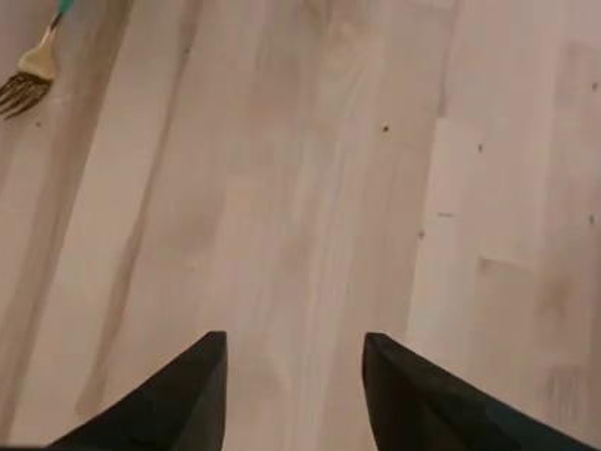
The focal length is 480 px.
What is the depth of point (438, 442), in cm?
7.3
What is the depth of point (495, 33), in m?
0.374
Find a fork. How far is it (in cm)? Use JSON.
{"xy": [22, 80], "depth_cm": 31.9}
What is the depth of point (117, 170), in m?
0.318
